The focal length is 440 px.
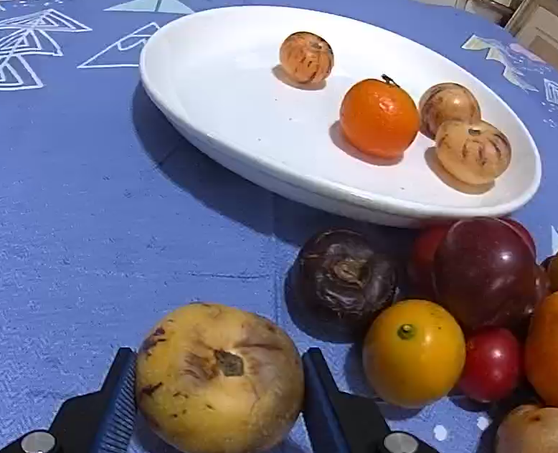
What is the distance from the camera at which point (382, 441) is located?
0.256 feet

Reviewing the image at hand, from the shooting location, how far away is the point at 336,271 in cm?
16.4

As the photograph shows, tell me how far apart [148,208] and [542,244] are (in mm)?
232

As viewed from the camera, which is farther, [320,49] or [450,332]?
[320,49]

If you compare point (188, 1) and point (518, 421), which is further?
point (188, 1)

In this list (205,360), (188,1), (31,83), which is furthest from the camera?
(188,1)

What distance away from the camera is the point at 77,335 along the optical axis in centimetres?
14.2

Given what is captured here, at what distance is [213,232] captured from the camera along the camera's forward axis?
0.191m

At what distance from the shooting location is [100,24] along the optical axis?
1.108 ft

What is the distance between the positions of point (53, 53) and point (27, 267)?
0.216m

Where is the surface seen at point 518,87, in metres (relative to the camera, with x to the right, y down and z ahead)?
(0.287, -0.165, 0.449)

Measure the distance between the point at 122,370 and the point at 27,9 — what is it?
0.418m

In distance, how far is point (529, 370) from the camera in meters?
0.140

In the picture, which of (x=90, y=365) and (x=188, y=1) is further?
(x=188, y=1)

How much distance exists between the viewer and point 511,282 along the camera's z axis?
0.134 m

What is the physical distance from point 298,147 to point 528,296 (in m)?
0.144

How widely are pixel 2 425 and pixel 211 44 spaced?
27.2 centimetres

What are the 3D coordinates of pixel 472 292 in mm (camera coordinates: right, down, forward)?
(65, 21, 136)

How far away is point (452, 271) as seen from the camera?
14.3cm

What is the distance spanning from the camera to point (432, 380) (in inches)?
5.14

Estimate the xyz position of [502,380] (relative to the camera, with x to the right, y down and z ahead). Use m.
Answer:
(0.086, 0.056, 0.145)

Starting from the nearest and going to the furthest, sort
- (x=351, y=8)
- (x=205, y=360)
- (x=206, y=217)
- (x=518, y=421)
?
(x=205, y=360)
(x=518, y=421)
(x=206, y=217)
(x=351, y=8)

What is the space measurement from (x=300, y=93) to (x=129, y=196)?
0.143 meters
